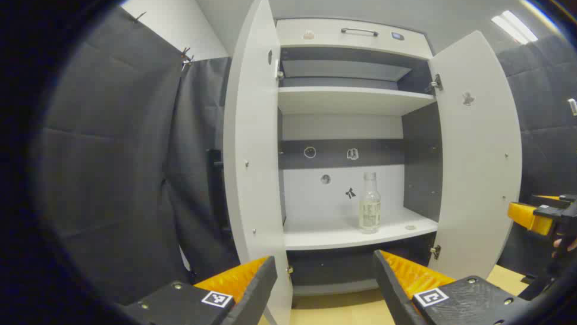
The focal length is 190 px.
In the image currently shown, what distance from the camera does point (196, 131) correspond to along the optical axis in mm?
924

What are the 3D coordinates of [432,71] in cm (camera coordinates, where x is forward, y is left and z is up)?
(40.8, -44.3, 34.0)

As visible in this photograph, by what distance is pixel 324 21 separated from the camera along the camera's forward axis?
0.439m

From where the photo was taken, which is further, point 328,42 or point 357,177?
point 357,177

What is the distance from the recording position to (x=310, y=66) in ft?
2.010

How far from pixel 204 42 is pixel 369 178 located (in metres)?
2.397

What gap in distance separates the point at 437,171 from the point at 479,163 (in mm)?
192

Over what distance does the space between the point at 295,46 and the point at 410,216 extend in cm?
77.1

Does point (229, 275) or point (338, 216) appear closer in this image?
point (229, 275)

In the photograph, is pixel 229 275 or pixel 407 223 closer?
pixel 229 275

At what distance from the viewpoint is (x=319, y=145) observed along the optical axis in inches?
29.56

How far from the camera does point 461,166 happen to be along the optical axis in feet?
1.141

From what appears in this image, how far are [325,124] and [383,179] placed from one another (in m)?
0.361

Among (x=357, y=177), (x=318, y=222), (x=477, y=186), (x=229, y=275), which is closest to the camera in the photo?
(x=229, y=275)

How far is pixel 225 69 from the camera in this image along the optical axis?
100.6 cm

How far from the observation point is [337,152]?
742 mm

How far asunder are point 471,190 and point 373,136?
0.481 m

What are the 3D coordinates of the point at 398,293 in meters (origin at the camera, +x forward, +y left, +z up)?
(0.071, -0.059, -0.088)

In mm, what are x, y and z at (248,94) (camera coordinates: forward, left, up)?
(236, 56, 101)

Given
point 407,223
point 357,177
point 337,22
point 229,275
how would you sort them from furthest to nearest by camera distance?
point 357,177, point 407,223, point 337,22, point 229,275

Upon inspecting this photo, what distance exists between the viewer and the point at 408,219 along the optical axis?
0.551m

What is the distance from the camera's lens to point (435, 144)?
0.471 m

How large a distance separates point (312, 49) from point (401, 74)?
0.399 m
